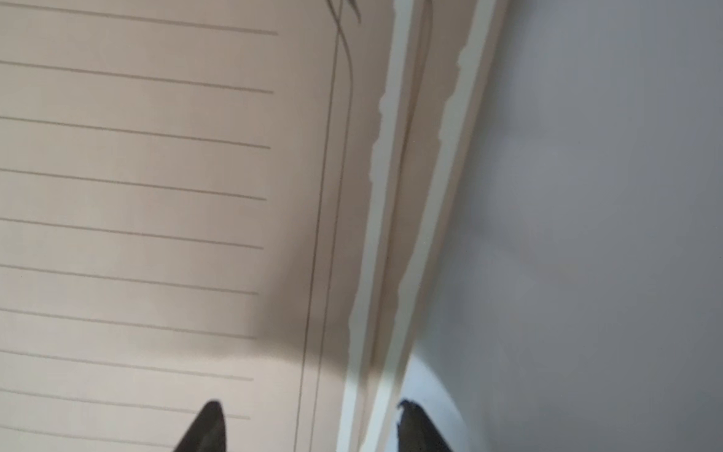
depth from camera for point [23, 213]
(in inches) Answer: 3.6 in
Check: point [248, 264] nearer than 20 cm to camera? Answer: Yes
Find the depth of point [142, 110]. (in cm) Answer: 8.7 cm
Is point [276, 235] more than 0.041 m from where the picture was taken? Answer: Yes
